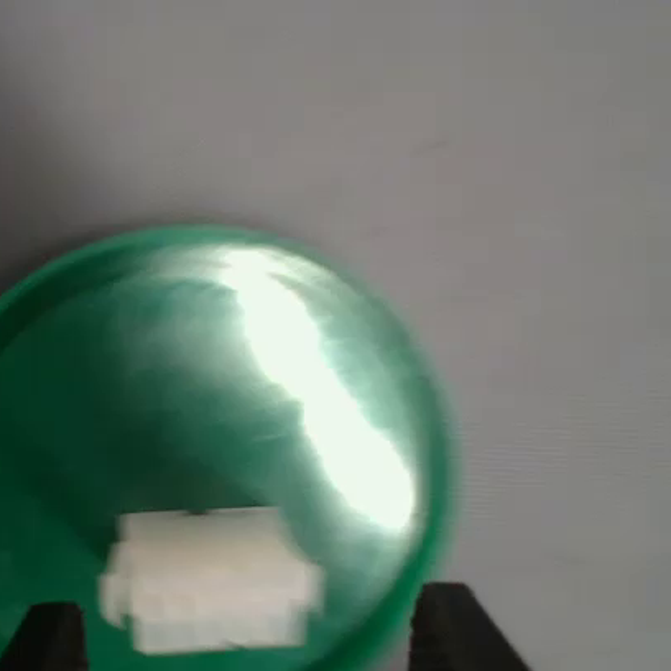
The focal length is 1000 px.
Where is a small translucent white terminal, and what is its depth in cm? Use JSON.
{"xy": [219, 579], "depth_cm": 14.9}
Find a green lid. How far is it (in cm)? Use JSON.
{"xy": [175, 369], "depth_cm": 15.9}
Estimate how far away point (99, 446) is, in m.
0.161
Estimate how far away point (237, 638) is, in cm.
15.0
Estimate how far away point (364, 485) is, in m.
0.168
